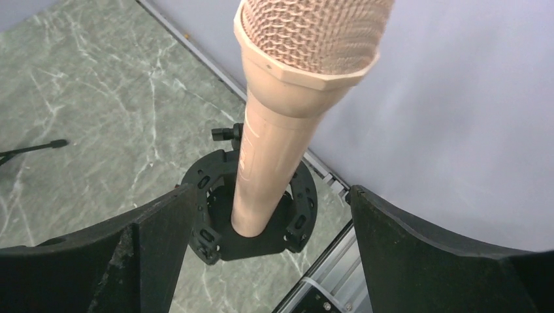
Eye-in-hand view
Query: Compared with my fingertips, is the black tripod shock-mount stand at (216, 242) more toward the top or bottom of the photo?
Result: Bottom.
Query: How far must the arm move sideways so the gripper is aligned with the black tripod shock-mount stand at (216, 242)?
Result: Left 4.0 centimetres.
